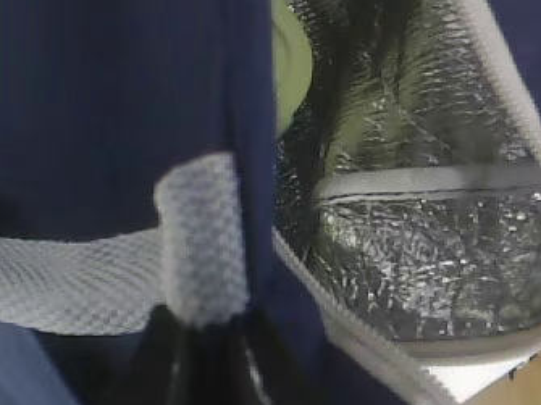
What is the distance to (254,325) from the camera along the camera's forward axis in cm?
10.6

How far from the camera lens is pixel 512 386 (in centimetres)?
137.6

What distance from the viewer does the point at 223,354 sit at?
102 mm

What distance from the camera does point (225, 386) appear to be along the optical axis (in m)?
0.098

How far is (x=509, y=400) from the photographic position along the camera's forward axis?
1.372 metres
